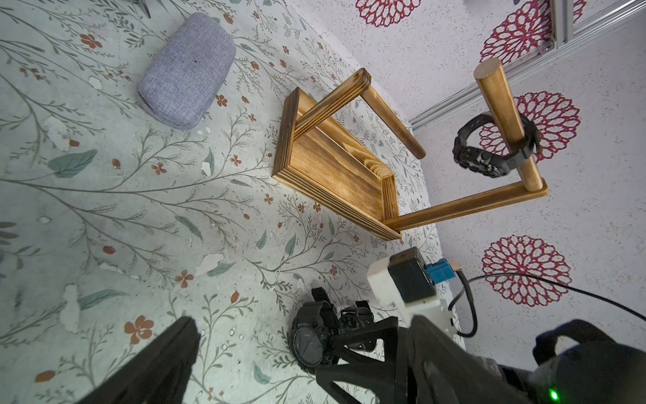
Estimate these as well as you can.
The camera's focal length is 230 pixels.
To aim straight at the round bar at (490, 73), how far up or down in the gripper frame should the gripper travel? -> 9.1 cm up
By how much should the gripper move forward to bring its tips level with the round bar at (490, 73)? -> 15.3 cm
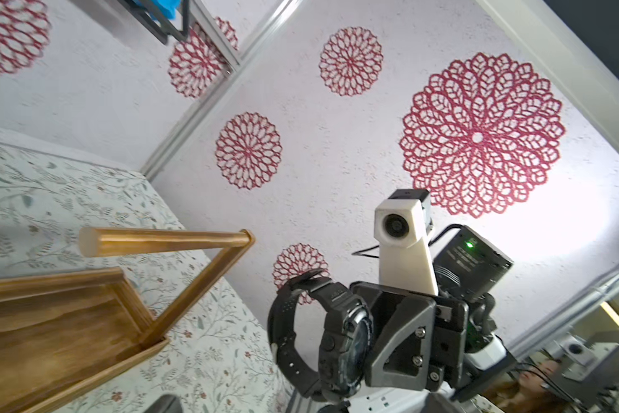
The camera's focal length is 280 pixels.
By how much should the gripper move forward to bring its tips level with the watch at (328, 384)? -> 5.2 cm
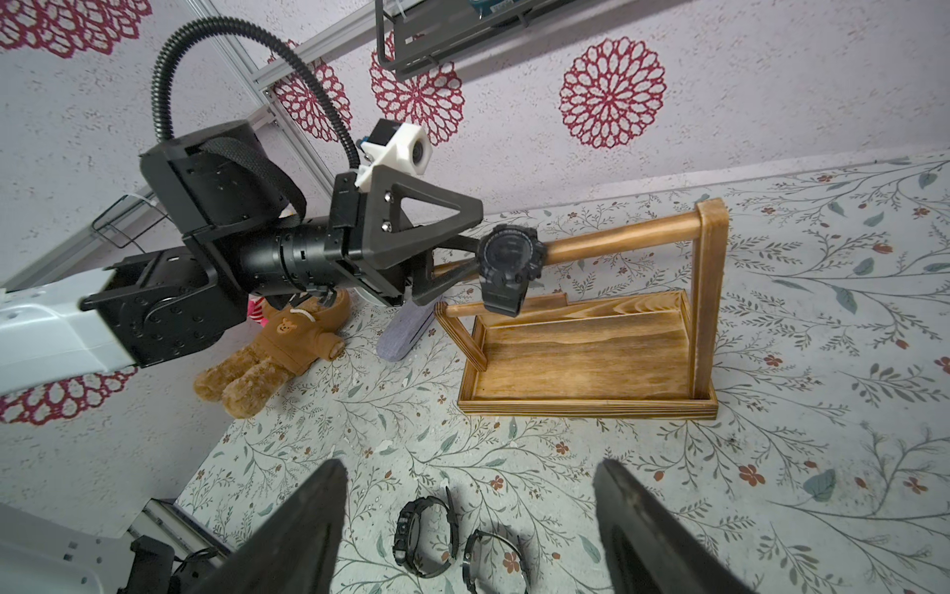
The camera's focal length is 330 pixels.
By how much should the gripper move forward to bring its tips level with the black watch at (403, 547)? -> 13.9 cm
